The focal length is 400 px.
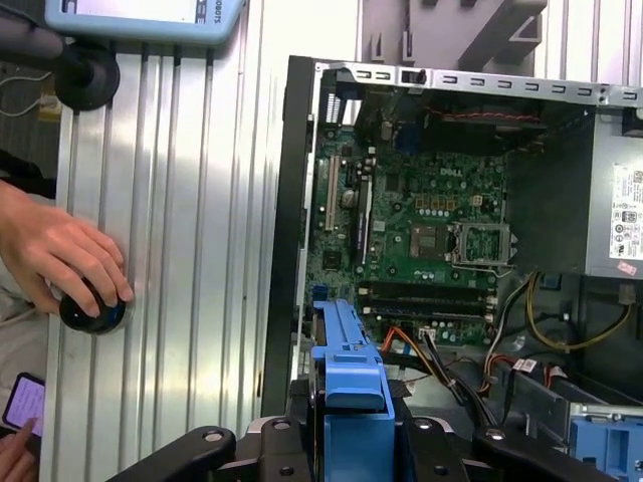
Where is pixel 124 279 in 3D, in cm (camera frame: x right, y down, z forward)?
(-22.3, 3.9, 45.5)

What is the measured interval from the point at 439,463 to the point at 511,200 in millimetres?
435

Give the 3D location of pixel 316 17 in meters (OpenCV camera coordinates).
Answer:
(-0.003, -0.283, 0.491)

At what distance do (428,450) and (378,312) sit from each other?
354 millimetres

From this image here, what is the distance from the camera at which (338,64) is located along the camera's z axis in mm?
315

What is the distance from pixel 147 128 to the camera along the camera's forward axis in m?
0.48

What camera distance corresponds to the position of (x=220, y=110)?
1.595 ft

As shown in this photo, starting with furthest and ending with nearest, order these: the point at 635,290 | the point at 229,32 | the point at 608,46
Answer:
the point at 608,46
the point at 229,32
the point at 635,290

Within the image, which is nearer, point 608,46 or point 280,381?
point 280,381

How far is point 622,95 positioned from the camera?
318 mm

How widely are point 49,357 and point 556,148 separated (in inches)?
23.92

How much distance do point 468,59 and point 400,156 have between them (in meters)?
0.14

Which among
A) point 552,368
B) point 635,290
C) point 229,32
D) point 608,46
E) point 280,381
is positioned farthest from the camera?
point 608,46

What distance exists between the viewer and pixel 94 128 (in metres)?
0.48

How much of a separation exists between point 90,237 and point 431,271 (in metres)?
0.39

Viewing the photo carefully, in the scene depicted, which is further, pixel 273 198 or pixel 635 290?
pixel 273 198

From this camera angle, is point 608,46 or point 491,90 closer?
point 491,90

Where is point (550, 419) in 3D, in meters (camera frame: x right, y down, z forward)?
(0.202, 0.152, 0.345)

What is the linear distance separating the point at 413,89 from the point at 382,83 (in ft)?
0.09

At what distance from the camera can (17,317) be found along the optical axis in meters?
0.72

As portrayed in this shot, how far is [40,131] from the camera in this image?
132.0cm

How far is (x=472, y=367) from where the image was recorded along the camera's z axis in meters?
0.46

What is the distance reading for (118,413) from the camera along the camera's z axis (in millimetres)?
478
